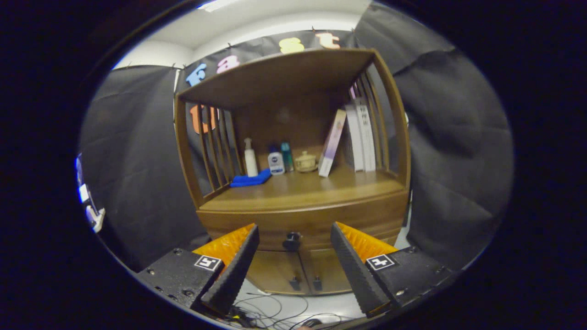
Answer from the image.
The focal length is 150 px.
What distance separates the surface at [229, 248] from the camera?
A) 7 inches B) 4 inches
B

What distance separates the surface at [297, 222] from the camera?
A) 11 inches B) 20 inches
A

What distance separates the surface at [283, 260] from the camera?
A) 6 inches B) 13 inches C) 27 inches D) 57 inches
B

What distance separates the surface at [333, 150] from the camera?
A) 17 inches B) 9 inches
A

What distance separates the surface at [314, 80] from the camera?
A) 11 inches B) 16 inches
B

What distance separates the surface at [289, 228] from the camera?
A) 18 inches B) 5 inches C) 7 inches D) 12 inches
D

